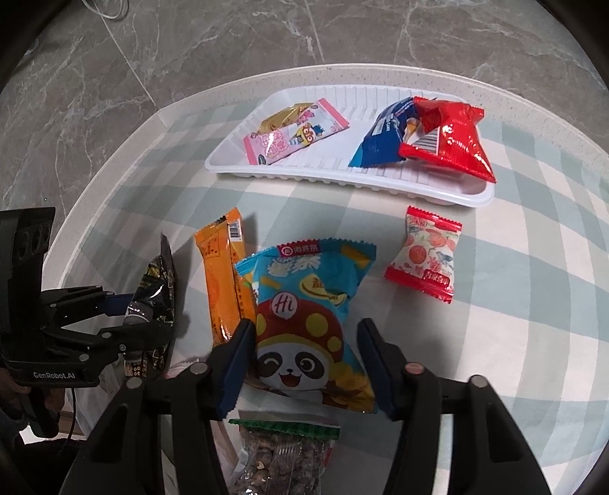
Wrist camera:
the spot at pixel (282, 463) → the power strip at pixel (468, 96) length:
Not in view.
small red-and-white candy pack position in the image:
(426, 253)
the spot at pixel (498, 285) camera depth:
11.9 centimeters.
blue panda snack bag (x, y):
(305, 316)
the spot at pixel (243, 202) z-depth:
21.1 centimeters.
